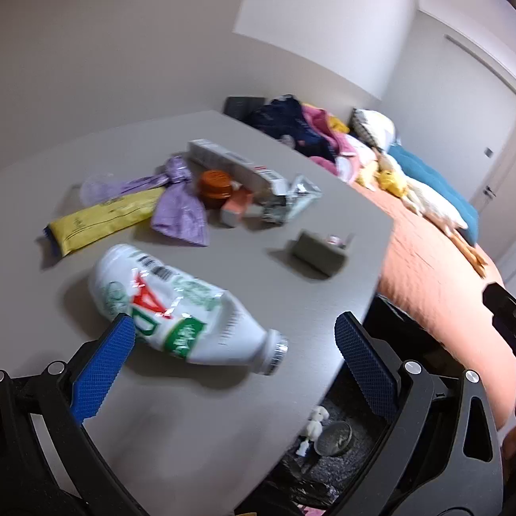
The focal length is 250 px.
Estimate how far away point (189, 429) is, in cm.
13.0
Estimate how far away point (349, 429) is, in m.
0.383
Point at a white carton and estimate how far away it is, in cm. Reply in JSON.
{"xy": [235, 163], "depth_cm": 28.3}
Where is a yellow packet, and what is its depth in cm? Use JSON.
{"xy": [104, 222], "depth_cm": 20.0}
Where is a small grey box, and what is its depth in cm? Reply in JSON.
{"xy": [318, 254], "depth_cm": 24.5}
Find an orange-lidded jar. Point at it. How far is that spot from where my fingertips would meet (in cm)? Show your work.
Where the fingertips would meet: at (236, 315), depth ≈ 13.1 cm
Orange-lidded jar: at (215, 187), depth ≈ 26.1 cm
Forward = object depth - fingertip depth = 26.1 - 13.1 = 13.0 cm
Right of the fingertips ≈ -2.4 cm
Down from the fingertips ≈ -10.5 cm
Distance = √(forward² + right² + down²) = √(13.0² + (-2.4)² + (-10.5)²) = 16.9 cm
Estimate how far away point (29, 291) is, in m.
0.153
